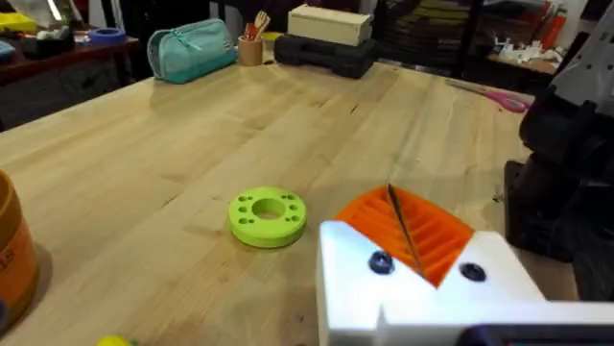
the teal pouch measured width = 5 inches
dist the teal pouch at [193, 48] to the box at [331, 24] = 13 inches
